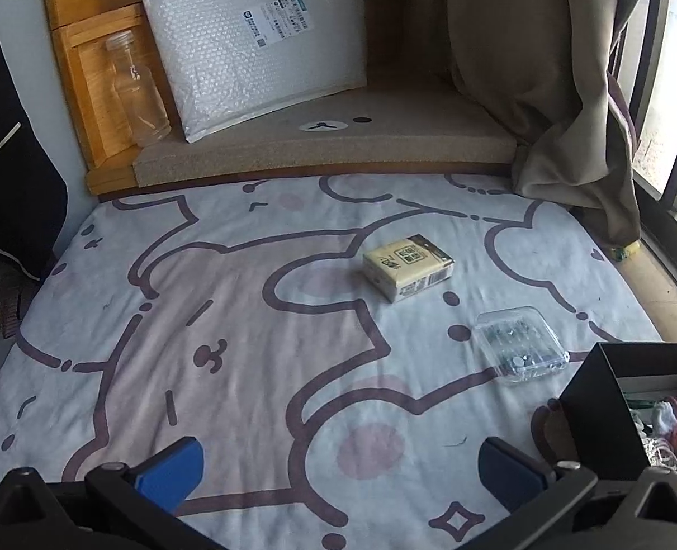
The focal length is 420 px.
estimated 3D distance, point <232, 174> to point <633, 398> ... 54.8 cm
point <633, 398> distance from lens ... 28.8 cm
point <182, 31> vs point <202, 356> nearer ... Point <202, 356>
point <232, 174> depth (from camera) ... 56.3 cm
point <561, 400> depth from viewpoint ... 29.3 cm
Distance (point <61, 66>, point <182, 31>) ... 18.0 cm
sensor-to-point <61, 66> distance ... 42.9 cm
range to point <175, 104> ... 57.2 cm
